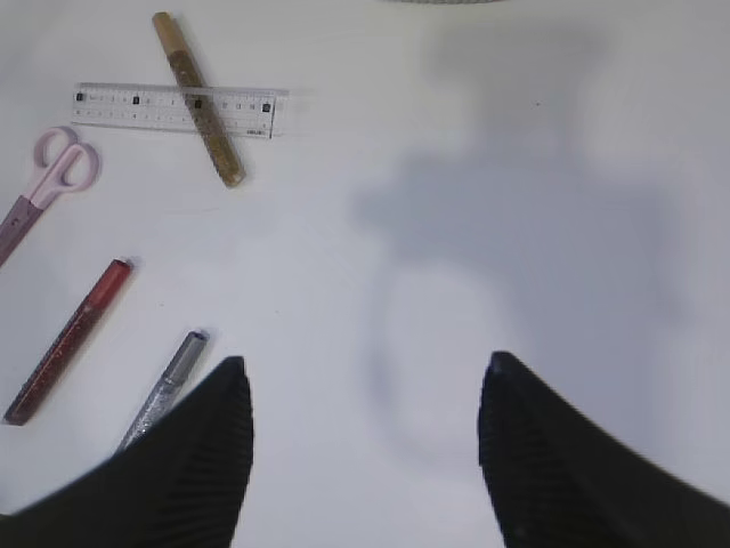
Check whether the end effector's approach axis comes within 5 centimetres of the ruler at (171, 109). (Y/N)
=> N
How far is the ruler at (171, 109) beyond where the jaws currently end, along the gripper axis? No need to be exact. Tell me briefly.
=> That'd be 28 centimetres.
